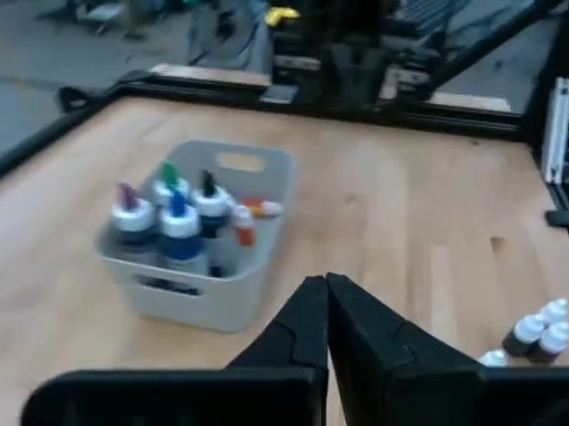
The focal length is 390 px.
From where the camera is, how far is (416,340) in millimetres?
66

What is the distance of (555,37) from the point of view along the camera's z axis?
0.526 metres

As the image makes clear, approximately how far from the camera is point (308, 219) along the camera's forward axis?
46.5 cm

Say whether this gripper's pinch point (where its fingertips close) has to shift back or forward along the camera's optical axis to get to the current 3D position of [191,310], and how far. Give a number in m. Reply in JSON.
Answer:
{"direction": "forward", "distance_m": 0.215}

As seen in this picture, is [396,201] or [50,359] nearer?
[50,359]

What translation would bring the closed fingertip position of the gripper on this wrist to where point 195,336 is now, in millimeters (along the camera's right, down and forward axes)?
(-90, 90, 230)

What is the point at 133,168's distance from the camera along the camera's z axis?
21.51 inches

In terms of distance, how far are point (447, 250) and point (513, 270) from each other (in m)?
0.069

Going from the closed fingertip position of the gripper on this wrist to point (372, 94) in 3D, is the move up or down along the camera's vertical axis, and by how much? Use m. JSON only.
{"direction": "up", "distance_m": 0.150}

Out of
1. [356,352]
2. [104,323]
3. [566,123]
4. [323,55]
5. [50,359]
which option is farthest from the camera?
[566,123]

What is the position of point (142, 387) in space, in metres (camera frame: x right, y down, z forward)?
(-0.013, 0.016, 0.035)

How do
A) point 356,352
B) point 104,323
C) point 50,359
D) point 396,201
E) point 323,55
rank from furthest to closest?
1. point 396,201
2. point 323,55
3. point 104,323
4. point 50,359
5. point 356,352

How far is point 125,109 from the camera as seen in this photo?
699 millimetres

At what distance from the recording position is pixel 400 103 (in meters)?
0.666

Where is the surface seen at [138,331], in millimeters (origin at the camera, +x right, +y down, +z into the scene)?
(-131, 107, 341)

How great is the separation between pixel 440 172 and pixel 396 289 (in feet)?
0.796

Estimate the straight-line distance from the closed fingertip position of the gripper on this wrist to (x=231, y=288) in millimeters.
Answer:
193

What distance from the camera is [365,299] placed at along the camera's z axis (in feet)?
0.278

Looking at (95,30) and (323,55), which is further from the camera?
(95,30)

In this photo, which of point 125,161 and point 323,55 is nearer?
point 323,55

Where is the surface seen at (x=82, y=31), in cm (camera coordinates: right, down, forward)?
(-210.5, -189.5, 399.6)

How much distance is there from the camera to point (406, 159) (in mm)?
579

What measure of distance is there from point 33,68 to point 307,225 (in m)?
3.635

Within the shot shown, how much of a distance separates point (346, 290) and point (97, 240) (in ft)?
0.919

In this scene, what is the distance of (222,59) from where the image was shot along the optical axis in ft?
10.380

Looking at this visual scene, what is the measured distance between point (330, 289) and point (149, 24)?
4834 millimetres

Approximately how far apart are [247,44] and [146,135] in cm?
288.0
